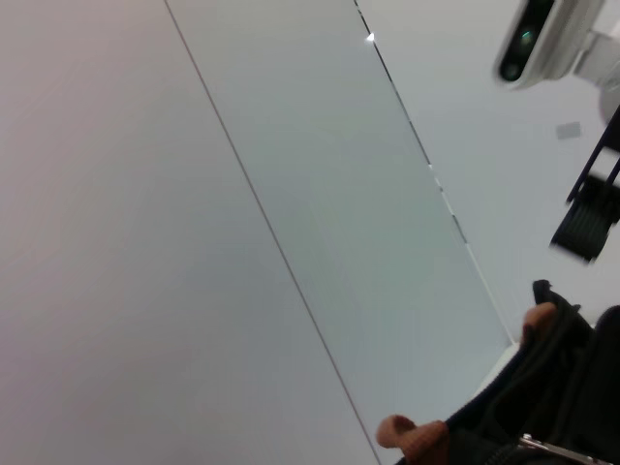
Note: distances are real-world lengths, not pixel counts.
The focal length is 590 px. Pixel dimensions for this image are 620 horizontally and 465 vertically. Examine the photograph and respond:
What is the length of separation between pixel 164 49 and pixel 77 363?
0.340 metres

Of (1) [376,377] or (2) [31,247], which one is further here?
(1) [376,377]

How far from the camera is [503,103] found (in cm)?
86.3

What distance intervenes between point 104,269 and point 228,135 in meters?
0.224

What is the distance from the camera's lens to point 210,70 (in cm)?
66.6

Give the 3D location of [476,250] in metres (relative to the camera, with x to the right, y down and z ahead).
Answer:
(0.277, 0.024, 0.951)

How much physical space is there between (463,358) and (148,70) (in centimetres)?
57.9

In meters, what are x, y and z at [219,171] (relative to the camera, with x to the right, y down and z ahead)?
(-0.090, -0.068, 0.630)

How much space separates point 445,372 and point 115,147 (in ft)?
1.738

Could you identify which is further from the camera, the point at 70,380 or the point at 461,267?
the point at 461,267

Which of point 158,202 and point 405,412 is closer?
point 158,202

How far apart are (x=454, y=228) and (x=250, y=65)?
1.417 feet

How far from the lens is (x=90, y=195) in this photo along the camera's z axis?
0.518 m

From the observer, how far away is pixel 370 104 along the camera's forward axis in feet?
2.869

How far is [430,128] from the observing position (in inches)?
36.51

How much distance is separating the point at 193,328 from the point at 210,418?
3.21 inches

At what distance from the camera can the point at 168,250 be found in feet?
1.818

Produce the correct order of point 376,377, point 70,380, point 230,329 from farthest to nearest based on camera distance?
point 376,377 → point 230,329 → point 70,380

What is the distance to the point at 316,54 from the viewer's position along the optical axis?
814mm

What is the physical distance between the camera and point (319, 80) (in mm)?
801

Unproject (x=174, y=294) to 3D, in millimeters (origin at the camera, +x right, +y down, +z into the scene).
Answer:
(-118, 54, 544)

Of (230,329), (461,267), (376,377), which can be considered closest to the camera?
(230,329)

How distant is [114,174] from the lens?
540mm
